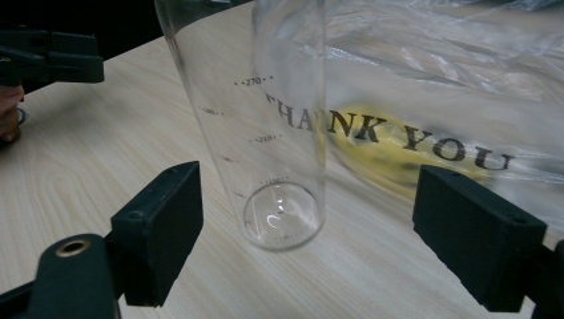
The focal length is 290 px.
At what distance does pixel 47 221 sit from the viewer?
0.22 meters

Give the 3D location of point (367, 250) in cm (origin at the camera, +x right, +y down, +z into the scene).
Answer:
(5.2, 5.5, 17.3)

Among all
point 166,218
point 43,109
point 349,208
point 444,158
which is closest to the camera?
point 166,218

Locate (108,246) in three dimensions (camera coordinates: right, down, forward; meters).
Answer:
(-0.039, 0.020, 0.064)

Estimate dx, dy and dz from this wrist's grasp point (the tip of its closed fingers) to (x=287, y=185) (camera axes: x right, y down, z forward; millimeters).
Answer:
(-6, 6, 27)

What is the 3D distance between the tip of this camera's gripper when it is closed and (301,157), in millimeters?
22

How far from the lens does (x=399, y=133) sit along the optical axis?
18.1 centimetres

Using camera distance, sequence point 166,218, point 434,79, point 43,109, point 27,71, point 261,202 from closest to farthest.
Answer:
1. point 166,218
2. point 261,202
3. point 27,71
4. point 434,79
5. point 43,109

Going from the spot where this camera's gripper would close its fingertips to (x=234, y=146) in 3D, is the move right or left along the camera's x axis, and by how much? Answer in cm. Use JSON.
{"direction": "left", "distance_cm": 2.8}

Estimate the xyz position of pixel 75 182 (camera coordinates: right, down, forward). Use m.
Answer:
(-0.175, 0.020, 0.244)

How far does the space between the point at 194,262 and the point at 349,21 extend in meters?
0.32

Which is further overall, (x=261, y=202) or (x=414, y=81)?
(x=414, y=81)

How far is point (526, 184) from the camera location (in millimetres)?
160

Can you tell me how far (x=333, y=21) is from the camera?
0.35 meters

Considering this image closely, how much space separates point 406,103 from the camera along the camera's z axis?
0.866ft

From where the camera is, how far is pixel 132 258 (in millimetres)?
65

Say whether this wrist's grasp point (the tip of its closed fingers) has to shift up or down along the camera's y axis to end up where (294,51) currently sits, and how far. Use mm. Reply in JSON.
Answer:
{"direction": "up", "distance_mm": 45}

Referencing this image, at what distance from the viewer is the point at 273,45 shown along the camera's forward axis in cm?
9.8

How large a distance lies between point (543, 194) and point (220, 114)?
0.18 m

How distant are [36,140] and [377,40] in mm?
384

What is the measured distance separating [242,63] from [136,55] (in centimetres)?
40.0

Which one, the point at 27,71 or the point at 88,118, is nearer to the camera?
the point at 27,71

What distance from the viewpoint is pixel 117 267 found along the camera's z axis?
6.4 centimetres

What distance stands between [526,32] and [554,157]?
17.2cm

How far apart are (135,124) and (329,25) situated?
0.814 ft

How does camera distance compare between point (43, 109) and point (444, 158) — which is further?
point (43, 109)

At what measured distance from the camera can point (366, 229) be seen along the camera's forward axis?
0.600ft
